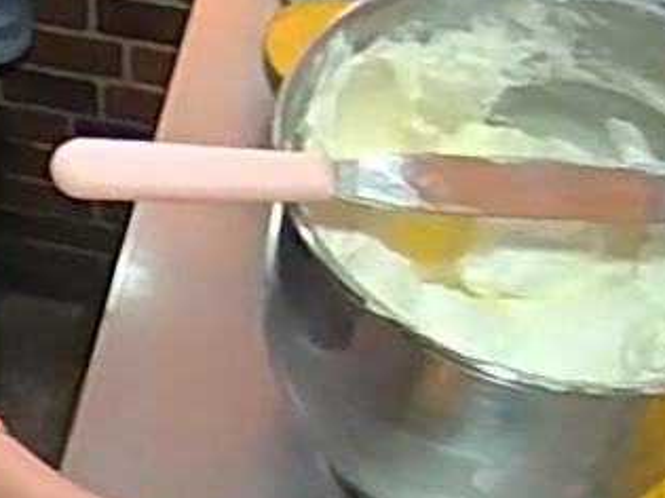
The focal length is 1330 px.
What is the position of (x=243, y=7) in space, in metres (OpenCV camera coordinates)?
(-0.079, -0.215, 1.180)

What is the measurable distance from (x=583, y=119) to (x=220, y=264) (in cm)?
82.9

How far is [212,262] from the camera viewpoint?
1.477m

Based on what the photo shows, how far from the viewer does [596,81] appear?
67.2 cm

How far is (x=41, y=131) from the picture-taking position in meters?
1.368

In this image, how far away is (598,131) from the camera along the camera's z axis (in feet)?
2.263

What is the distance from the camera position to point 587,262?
639 millimetres

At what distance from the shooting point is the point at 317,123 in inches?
24.95

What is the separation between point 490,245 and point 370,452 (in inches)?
4.31

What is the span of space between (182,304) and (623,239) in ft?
2.990

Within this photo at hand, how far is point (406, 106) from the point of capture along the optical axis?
654 mm

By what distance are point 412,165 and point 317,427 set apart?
0.145m

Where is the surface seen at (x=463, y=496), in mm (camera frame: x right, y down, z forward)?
(56, 109, 597)

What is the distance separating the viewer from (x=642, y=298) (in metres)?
0.647

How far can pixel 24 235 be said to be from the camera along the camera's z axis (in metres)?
1.499

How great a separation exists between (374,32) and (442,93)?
0.046 m

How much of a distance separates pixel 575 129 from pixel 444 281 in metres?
0.125

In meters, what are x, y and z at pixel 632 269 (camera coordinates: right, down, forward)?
(0.139, 0.009, 0.648)
